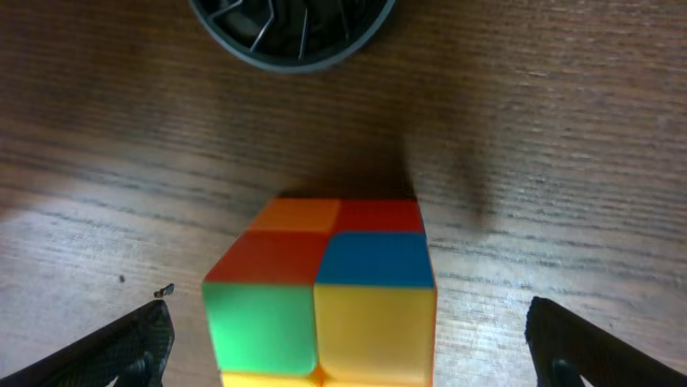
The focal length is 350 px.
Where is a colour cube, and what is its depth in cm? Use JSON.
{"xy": [320, 289], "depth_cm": 7.2}
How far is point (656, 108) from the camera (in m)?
0.10
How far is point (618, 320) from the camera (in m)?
0.12
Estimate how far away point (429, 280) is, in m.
0.07
